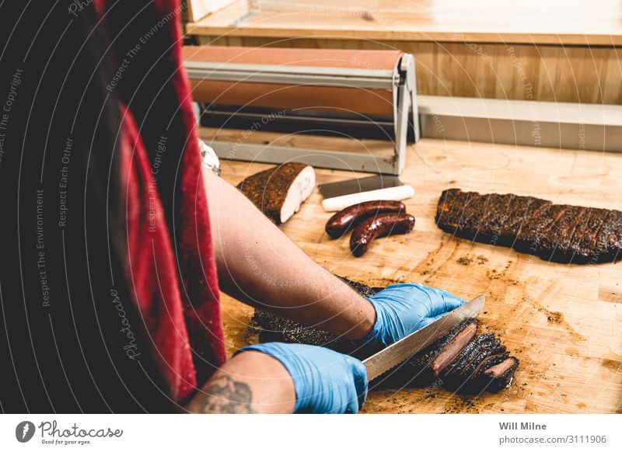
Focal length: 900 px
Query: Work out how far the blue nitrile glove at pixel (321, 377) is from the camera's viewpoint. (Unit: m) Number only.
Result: 0.97
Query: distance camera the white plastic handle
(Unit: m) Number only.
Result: 1.45
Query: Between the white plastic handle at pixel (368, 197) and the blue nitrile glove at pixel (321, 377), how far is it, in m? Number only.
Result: 0.53
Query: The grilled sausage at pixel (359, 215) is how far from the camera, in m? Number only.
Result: 1.38
